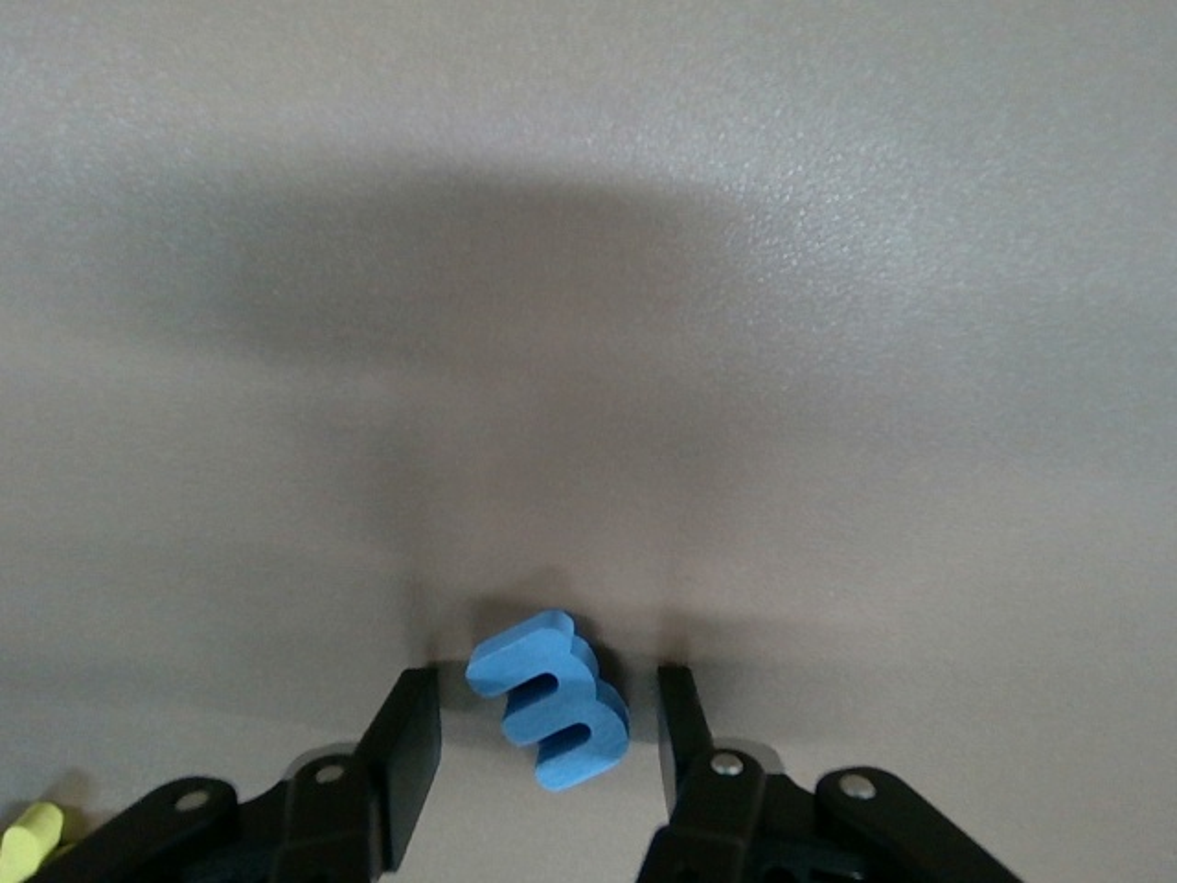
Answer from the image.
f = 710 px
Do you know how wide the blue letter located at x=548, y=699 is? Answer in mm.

25 mm

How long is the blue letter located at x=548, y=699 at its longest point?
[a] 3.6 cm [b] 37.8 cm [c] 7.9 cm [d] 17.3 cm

[a] 3.6 cm

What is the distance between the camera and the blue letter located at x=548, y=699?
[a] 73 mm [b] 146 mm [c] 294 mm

[b] 146 mm

